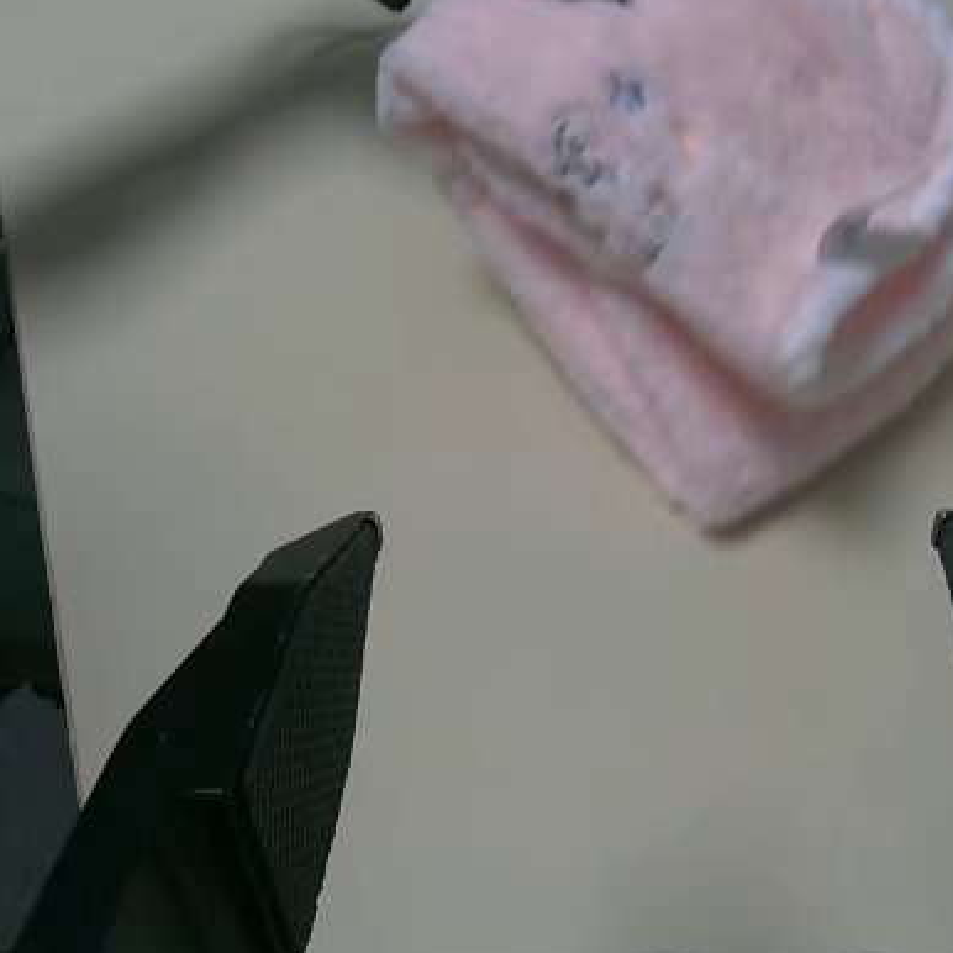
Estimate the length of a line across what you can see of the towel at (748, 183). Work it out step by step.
Physical span ≈ 13.7 cm
Opposite edges: (617, 0), (906, 403)
Span in pixels = √((906 - 617)² + (403 - 0)²) = 496 px
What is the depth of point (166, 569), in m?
0.301
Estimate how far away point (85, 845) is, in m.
0.074
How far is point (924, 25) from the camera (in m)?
0.237
